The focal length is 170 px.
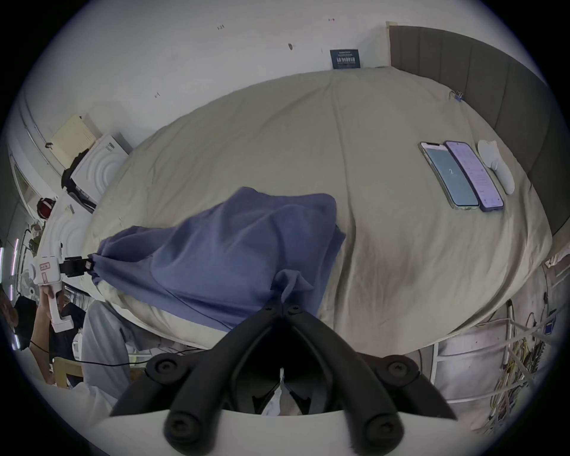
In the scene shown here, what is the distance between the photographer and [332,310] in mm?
150

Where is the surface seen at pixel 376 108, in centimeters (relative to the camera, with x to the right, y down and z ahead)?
(21.6, -28.3, 29.3)

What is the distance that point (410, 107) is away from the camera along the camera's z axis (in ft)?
0.895

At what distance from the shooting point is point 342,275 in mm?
164

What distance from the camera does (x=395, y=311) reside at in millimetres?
132

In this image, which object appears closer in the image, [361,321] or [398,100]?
[361,321]

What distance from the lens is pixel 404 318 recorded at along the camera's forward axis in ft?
0.411

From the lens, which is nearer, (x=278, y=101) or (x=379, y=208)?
(x=379, y=208)

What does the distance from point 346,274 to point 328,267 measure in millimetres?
21

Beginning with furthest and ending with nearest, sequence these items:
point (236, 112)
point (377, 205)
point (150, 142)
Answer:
point (150, 142)
point (236, 112)
point (377, 205)

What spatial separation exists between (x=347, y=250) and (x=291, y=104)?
0.425 metres

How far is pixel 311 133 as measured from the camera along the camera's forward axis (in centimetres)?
29.3

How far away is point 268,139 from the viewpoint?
0.317 m

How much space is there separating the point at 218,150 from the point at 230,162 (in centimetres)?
8.2

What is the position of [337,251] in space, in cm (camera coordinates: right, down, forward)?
(5.5, 2.5, 17.3)

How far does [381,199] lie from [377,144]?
0.401 ft

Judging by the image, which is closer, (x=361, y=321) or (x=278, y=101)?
(x=361, y=321)

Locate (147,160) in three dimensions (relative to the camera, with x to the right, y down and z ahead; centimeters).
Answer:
(-60.2, -29.7, 53.7)

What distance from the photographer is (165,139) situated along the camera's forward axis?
0.615 m

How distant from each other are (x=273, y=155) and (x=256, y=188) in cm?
8.1

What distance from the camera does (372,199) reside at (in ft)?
0.646

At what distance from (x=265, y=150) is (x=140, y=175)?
0.551 meters

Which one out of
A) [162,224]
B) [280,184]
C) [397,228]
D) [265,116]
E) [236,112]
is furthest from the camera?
[236,112]
